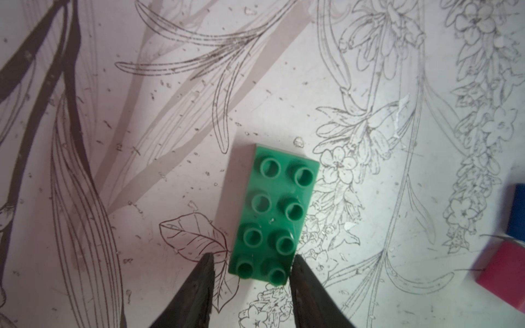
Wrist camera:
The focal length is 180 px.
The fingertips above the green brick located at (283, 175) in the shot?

No.

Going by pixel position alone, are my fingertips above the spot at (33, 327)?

Yes.

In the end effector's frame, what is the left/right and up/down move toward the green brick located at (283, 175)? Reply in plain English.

Go 1 centimeter right and 4 centimeters up.

